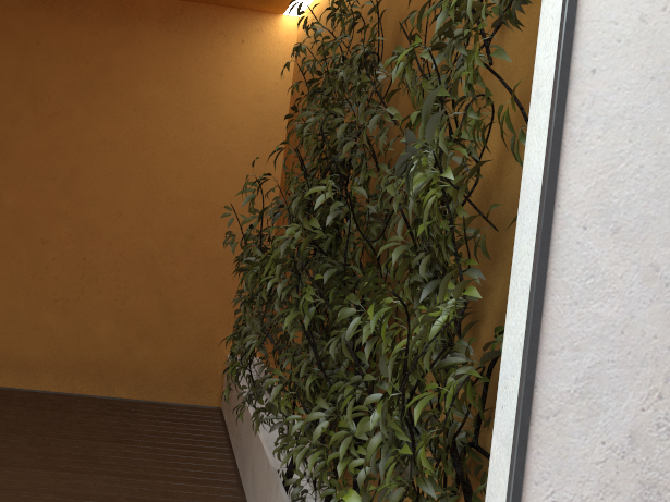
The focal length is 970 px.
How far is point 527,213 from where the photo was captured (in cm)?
171

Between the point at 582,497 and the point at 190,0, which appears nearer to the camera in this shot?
the point at 582,497

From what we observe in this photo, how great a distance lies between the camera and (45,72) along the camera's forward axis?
6.91 m

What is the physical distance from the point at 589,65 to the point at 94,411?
558 centimetres

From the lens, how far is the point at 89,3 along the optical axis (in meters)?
6.94

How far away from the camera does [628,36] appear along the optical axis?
5.39 feet

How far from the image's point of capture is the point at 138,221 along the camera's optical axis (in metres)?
7.11

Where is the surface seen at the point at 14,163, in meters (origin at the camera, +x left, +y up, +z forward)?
(2.35, 0.64, 6.92)

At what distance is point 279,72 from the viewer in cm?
723

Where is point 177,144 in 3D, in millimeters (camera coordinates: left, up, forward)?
(1180, 797, 7125)

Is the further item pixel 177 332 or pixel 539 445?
pixel 177 332

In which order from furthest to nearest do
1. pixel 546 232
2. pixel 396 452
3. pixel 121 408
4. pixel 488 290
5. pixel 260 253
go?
pixel 121 408 > pixel 260 253 > pixel 488 290 > pixel 396 452 > pixel 546 232

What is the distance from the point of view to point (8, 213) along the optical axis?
22.8 feet

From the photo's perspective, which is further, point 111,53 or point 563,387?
point 111,53

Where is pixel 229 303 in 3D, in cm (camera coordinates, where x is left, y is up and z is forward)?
(80, -39, 727)

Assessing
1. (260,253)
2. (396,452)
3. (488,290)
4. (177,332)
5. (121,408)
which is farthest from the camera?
(177,332)

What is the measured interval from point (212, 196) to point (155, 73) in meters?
1.02

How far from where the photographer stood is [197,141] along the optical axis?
7.15 metres

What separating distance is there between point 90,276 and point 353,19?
422 centimetres

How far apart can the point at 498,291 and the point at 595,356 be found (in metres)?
0.87

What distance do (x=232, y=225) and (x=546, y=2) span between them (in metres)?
5.64

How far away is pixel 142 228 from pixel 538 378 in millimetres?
5761

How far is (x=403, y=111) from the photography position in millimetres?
3718
